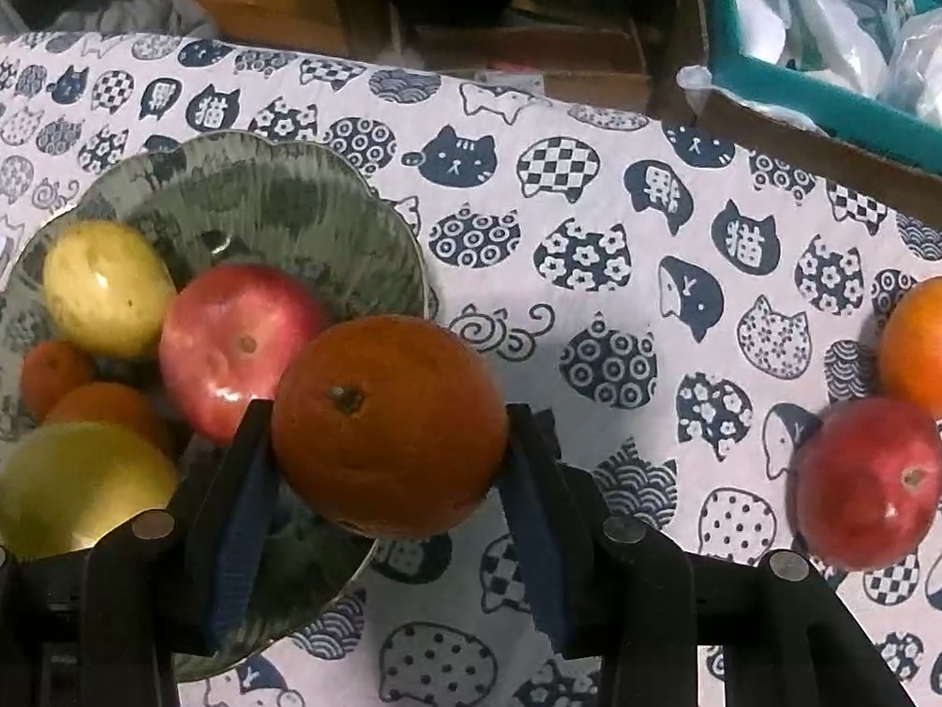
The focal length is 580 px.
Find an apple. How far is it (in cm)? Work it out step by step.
Position in the image: (236, 324)
Edges: (178, 410), (280, 271)
Span in pixels = √((280 - 178)² + (410 - 271)²) = 172 px
Actual span ≈ 6.6 cm
Distance = focal length × actual span / span in pixels = 580 × 6.6 / 172 = 22.3 cm
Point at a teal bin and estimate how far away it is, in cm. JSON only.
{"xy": [861, 122], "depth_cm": 30.0}
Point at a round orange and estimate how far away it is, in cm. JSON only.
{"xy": [54, 368], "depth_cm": 24.2}
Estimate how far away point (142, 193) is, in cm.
31.4
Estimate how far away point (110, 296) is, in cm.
24.0
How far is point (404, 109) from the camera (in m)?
0.30
